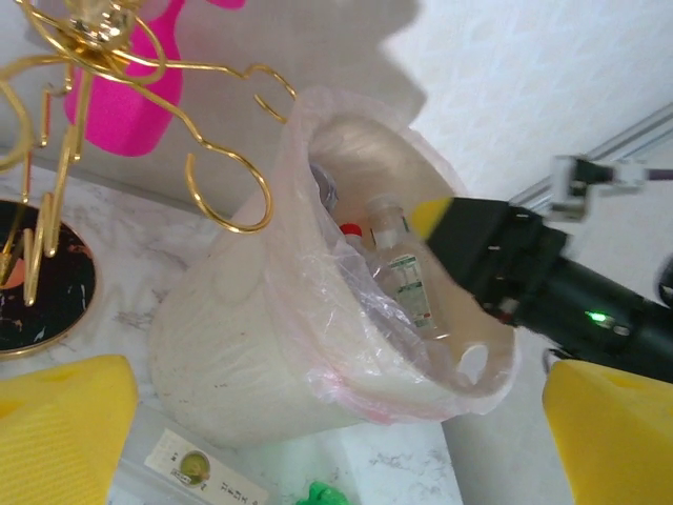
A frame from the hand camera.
After a 0.07 m push forward along its pointing axis, is the end effector still shy of the bin at pixel 243,359?
Answer:
Yes.
Determine the left-right offset of the bin at pixel 243,359 from the fingertips. Reply in plain English.
Answer:
From here, 0.072 m left.
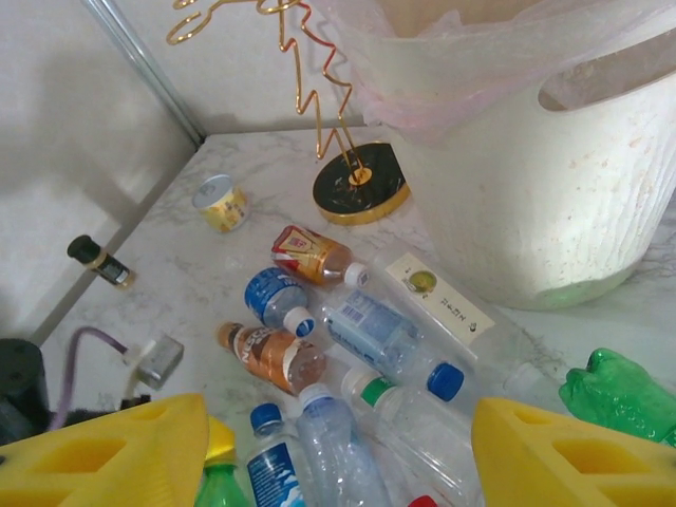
After a 0.2 m push forward along its pointing axis, is the end effector still shy of the blue-labelled bottle at pixel 370,327?
Answer:
Yes.
Determine the left-right offset of the blue-labelled bottle at pixel 370,327 from the fingertips. Reply in plain English.
Answer:
From here, 0.028 m right.
